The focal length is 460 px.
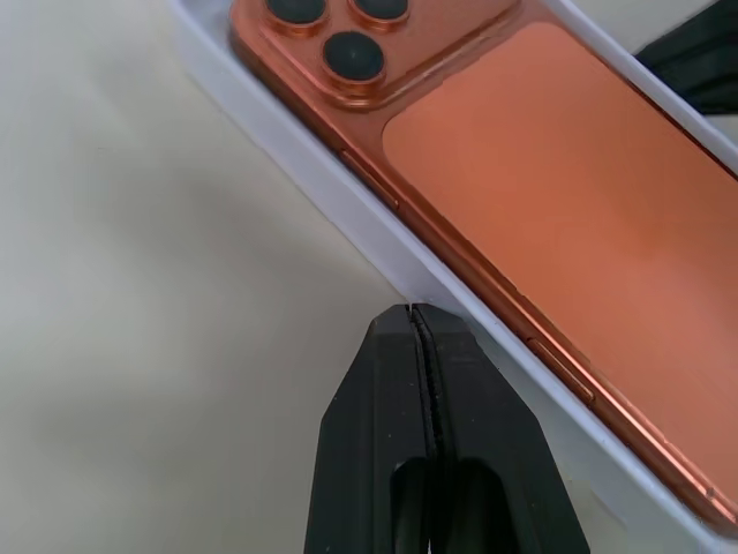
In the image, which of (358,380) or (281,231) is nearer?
(358,380)

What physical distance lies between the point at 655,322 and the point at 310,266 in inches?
2.90

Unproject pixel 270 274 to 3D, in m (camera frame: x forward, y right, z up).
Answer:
(0.103, -0.022, 0.001)

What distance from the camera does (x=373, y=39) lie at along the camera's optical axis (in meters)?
0.097

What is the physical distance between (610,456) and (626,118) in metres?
0.079

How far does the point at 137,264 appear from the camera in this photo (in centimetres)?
9.9

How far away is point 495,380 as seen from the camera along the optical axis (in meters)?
0.067

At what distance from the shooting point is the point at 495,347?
90mm

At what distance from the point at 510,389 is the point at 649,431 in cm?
3.8

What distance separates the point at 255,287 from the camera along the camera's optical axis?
101mm

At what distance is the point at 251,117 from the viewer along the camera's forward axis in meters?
0.107

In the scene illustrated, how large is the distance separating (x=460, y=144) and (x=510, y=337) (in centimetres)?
4.2

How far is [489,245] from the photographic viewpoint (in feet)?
0.295

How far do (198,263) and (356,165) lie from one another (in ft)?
0.135

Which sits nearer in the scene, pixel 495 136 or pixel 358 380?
pixel 358 380

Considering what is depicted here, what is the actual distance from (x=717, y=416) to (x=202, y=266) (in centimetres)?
10.8

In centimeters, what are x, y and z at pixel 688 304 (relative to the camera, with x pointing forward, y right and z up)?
(9.3, 6.6, -0.5)

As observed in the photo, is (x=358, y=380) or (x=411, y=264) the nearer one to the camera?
(x=358, y=380)

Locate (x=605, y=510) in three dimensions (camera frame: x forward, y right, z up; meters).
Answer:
(0.100, 0.053, -0.052)

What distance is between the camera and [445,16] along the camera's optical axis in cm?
10.6

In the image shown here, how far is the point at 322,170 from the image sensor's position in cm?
9.6
